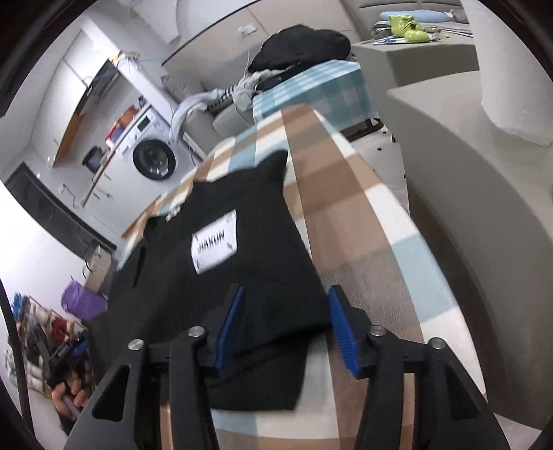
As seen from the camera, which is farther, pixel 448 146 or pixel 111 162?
pixel 111 162

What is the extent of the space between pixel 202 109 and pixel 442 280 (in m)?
2.083

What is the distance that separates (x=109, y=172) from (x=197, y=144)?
1.435m

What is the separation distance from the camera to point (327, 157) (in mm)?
265

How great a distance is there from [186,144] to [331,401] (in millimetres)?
2311

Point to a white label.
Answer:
(215, 246)

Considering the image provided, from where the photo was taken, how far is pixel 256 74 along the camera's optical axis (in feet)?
4.340

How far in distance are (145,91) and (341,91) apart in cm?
192.7

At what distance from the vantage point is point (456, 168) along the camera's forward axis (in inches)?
5.20

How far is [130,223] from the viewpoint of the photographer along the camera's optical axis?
102.16 inches

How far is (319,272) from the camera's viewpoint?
0.178m

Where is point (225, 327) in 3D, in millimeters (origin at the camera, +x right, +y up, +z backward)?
(-24, -37, -78)

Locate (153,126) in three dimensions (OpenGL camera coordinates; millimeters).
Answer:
(-1381, 1161, -1679)

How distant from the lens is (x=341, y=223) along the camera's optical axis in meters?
0.195

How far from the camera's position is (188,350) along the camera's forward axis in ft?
0.206

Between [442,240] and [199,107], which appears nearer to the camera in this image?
[442,240]

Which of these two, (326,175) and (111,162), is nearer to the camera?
(326,175)

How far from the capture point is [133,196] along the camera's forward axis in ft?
7.451
